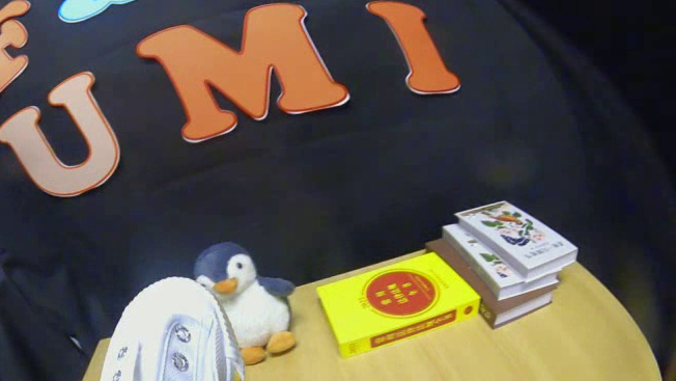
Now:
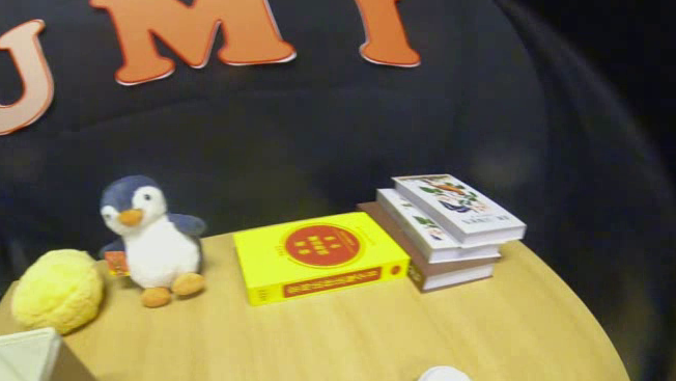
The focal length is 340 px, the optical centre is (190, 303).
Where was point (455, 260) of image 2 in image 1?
[520, 293]
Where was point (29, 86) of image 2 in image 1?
[93, 145]
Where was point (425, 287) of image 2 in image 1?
[495, 322]
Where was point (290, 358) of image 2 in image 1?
out of view
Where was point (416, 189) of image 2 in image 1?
[478, 224]
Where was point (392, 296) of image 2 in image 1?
[466, 335]
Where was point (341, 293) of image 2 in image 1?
[421, 337]
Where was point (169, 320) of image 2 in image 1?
[267, 376]
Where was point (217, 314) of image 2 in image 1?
[310, 367]
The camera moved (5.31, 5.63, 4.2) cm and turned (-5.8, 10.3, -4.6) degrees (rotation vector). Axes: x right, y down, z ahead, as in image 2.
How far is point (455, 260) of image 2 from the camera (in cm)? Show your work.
In image 1: (520, 293)
Lens distortion: too large to triangulate
Estimated depth ≈ 39.2 cm
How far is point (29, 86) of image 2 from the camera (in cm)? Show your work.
In image 1: (93, 145)
Lens distortion: too large to triangulate
Estimated depth ≈ 55.7 cm
